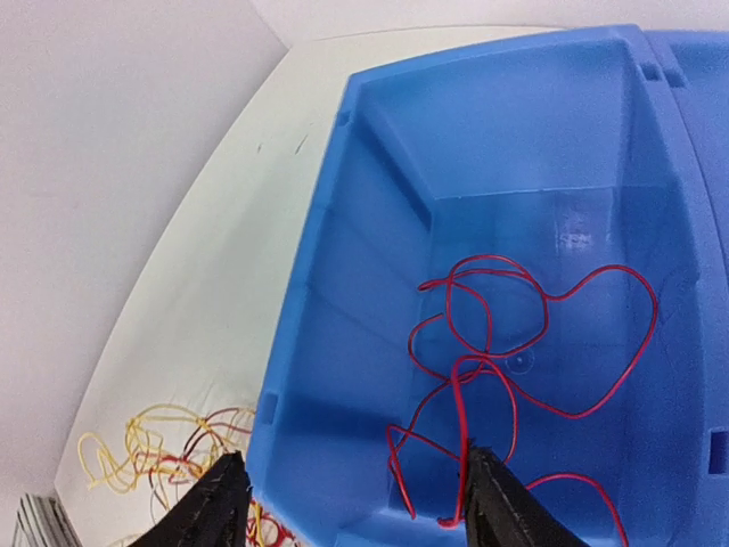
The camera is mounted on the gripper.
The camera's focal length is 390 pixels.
Question: Work out how far the point at column 530, row 198 is from the camera's viewpoint.
Answer: Roughly 23.5 cm from the viewpoint.

Question: Please verify whether the lens is less than 60 cm from the point at column 47, row 451. Yes or no?
Answer: Yes.

Question: checking depth order, the point at column 368, row 29 or the point at column 611, row 473 nearer the camera?
Answer: The point at column 611, row 473 is closer.

Question: What is the distance between the point at column 183, row 519 and the point at column 611, row 473, measured point to point?
Answer: ~19.0 cm

Question: The point at column 182, row 125 or the point at column 483, row 342, farther from camera?
Answer: Probably the point at column 182, row 125.

Question: What's the 3D distance the point at column 182, row 125 to the point at column 530, row 198?
Answer: Close to 40.8 cm.

Question: For this image, is the point at column 183, row 519 less than 10 cm away from the camera? Yes or no?
Answer: Yes.

